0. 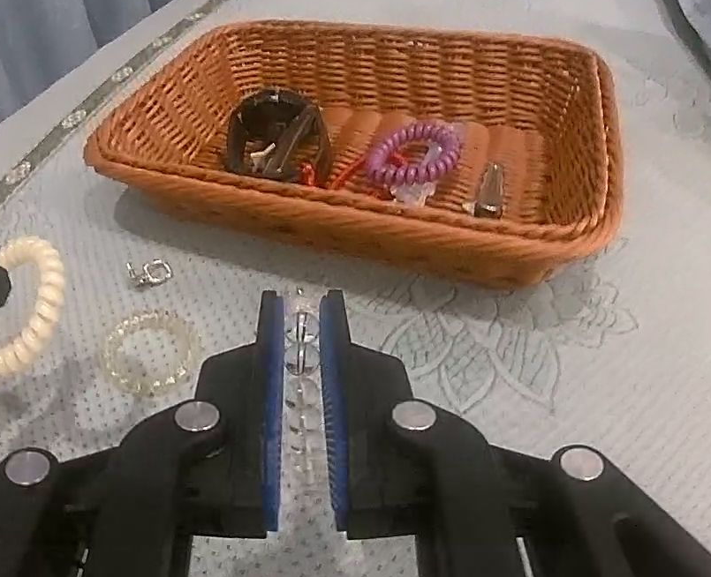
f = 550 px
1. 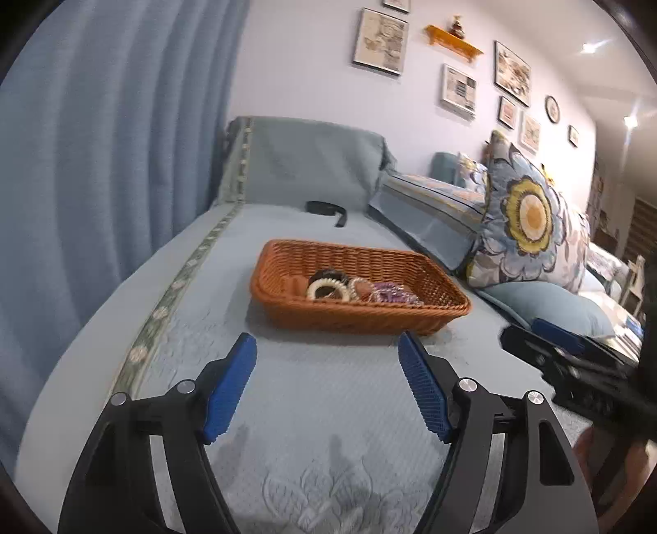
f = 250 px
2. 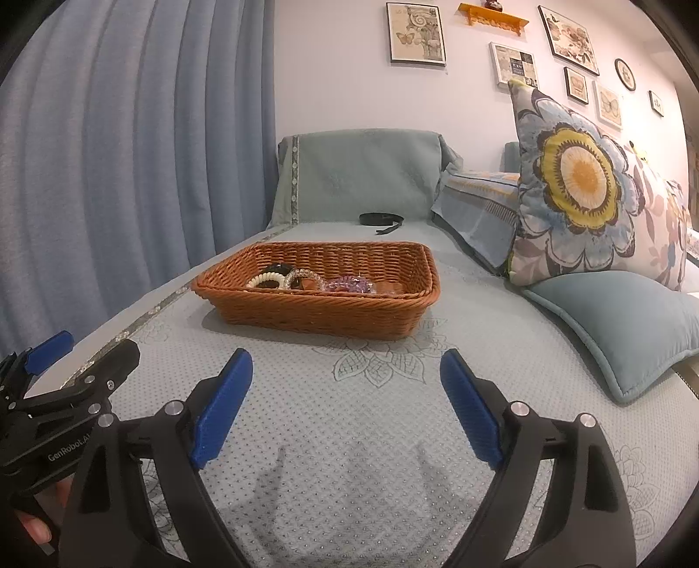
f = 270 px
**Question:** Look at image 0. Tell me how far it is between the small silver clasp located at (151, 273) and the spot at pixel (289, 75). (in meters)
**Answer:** Best guess: 0.191 m.

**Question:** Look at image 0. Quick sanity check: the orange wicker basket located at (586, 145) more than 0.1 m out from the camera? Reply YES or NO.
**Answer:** YES

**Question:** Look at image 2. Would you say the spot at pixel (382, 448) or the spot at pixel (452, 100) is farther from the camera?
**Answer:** I think the spot at pixel (452, 100).

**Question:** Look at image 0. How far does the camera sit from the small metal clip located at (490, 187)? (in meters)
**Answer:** Depth: 0.295 m.

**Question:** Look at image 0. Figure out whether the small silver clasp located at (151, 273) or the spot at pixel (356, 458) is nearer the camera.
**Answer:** The spot at pixel (356, 458) is nearer.

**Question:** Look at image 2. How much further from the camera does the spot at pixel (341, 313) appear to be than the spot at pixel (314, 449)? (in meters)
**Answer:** Around 0.103 m deeper.

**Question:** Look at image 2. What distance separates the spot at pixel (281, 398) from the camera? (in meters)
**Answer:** About 0.206 m.

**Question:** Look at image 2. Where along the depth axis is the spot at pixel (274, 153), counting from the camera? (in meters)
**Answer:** 1.291 m or so.

